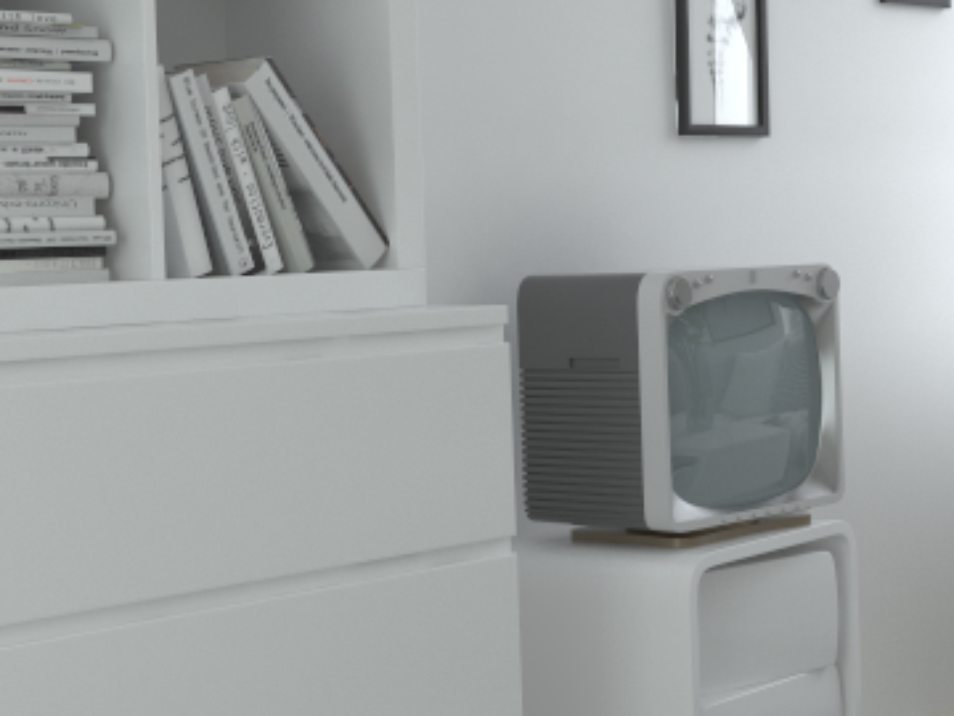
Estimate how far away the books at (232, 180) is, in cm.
273.6
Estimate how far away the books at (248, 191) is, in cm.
276.1
